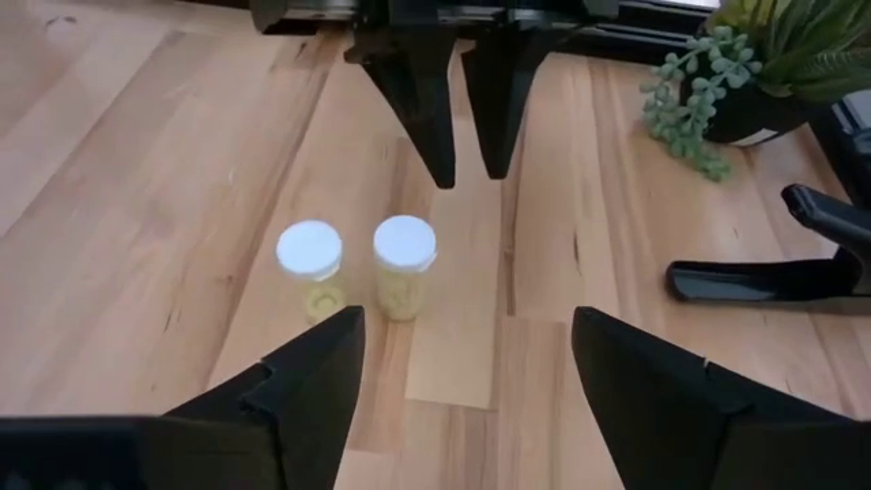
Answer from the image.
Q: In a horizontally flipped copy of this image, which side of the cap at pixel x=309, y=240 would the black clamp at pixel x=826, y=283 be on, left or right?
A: left
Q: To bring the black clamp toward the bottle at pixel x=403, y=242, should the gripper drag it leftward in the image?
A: yes
